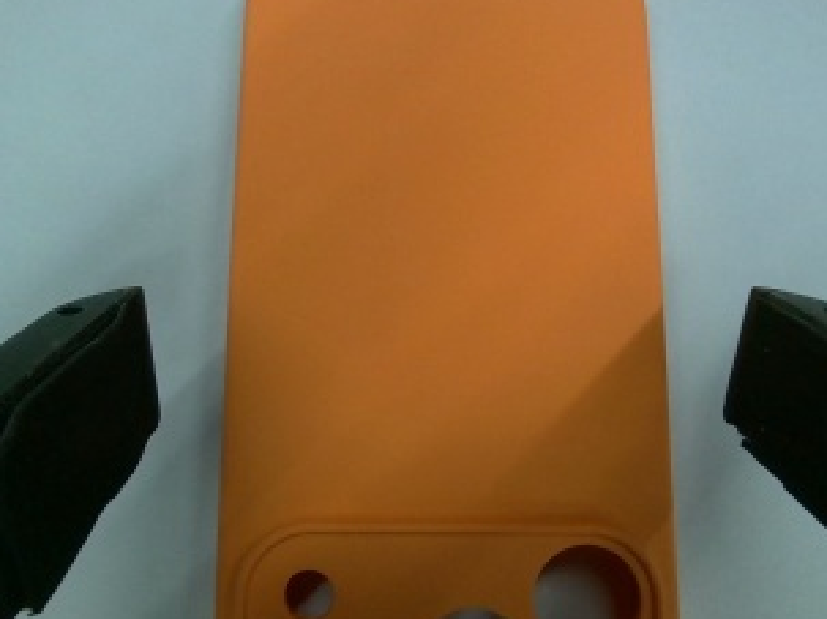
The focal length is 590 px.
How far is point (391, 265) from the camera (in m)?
0.100
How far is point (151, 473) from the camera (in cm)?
10.9
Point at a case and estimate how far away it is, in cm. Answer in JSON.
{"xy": [440, 227], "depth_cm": 9.8}
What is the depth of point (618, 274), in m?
0.104
